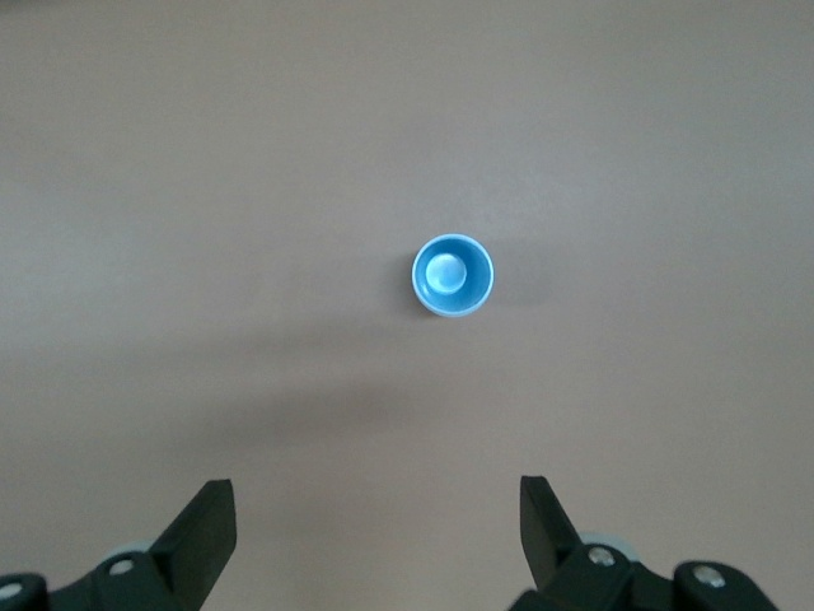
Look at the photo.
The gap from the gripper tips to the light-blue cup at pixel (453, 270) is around 16.9 inches.
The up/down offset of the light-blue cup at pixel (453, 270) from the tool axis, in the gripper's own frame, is 2.1 inches up.
